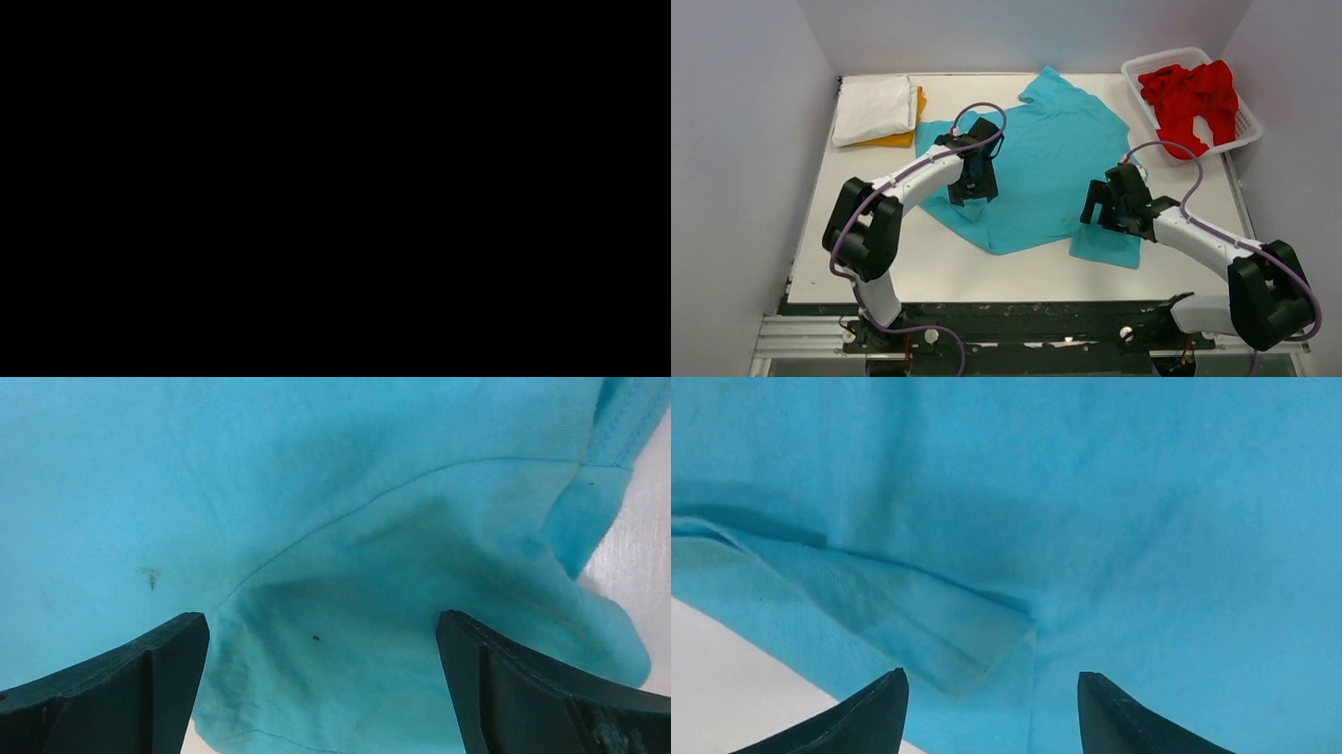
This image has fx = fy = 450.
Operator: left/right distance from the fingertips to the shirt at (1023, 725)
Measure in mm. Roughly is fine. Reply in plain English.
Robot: For the shirt at (1023, 725): 11mm to the right.
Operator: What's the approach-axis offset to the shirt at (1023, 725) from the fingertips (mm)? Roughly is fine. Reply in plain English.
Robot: 24mm forward.
